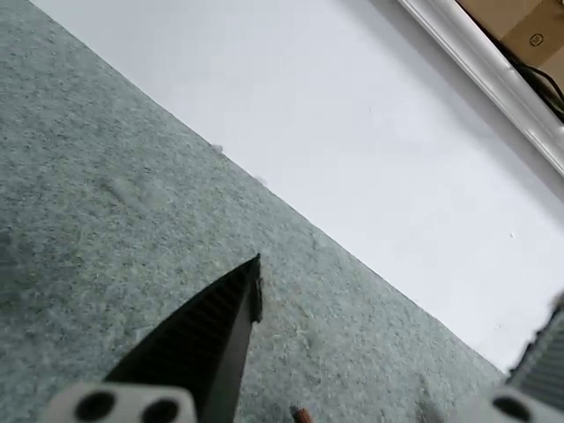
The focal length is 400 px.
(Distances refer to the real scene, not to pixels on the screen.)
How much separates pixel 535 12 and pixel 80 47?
0.428m

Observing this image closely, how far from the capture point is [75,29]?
0.418 m

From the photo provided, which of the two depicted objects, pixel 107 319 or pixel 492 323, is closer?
pixel 107 319

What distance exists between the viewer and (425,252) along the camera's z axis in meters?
0.512

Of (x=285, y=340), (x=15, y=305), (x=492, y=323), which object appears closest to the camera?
(x=15, y=305)

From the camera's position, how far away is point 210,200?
38.2 centimetres

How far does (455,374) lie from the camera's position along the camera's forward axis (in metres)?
0.483

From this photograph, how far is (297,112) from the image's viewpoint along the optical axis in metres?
0.441

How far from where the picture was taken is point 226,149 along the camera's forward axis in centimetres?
46.7

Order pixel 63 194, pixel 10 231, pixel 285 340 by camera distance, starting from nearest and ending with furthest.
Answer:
pixel 10 231 → pixel 63 194 → pixel 285 340

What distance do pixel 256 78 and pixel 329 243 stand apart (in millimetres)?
213

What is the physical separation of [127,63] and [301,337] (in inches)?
13.26

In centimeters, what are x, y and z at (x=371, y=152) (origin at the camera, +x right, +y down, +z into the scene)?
(10.1, -6.7, 45.5)

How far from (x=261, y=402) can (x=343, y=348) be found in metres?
0.125

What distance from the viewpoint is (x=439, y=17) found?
0.366 meters

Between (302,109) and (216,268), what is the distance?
0.696 ft

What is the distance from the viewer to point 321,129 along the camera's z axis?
44.8cm

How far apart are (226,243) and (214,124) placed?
16.6 cm

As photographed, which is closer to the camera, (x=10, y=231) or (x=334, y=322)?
(x=10, y=231)

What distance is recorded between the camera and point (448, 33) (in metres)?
0.371

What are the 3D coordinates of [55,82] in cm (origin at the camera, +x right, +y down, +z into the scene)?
(-19.6, -11.1, 34.5)

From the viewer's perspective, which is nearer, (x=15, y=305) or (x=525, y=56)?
(x=15, y=305)

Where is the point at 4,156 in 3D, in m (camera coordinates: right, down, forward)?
(-0.180, -0.035, 0.257)
